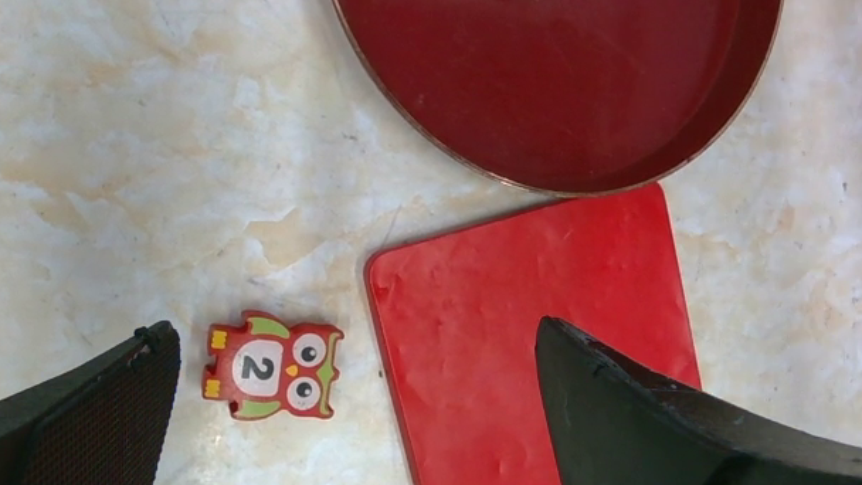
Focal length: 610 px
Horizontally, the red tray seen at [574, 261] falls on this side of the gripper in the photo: right
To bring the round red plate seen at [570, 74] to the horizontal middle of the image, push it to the left.
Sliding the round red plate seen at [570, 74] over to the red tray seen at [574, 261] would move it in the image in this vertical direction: down.
